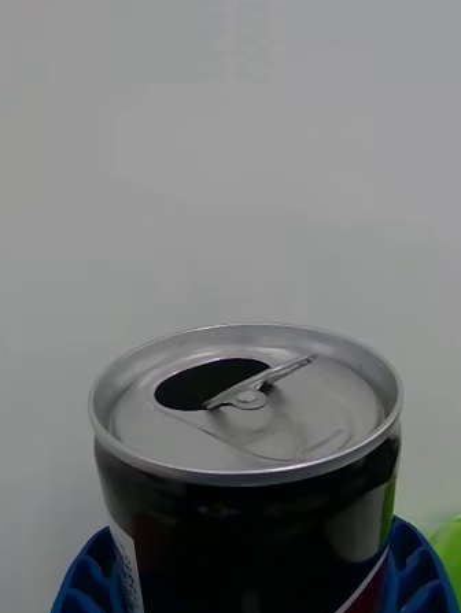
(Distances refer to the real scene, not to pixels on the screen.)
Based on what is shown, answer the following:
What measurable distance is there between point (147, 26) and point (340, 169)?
99 millimetres

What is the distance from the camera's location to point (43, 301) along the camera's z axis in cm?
19.4

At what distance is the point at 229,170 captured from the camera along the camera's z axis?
0.216m

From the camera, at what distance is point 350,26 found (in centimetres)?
22.6

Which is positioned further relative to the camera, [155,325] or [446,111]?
[446,111]

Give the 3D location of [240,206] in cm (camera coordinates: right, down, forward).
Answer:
(0.4, -4.0, 22.2)

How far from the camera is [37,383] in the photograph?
200 millimetres

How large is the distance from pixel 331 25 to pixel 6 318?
16.8 cm

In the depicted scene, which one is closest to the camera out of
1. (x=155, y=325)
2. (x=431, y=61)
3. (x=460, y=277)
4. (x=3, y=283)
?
(x=3, y=283)

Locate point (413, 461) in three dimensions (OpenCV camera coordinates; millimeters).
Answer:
(116, 99, 330)

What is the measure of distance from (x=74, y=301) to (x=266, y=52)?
0.118m

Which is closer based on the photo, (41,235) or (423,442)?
(41,235)

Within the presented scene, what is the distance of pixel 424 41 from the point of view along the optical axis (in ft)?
0.806

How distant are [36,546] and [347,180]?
8.10 inches

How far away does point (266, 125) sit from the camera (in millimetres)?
218

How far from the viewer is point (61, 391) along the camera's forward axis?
0.205m

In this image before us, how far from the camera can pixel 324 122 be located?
231 millimetres
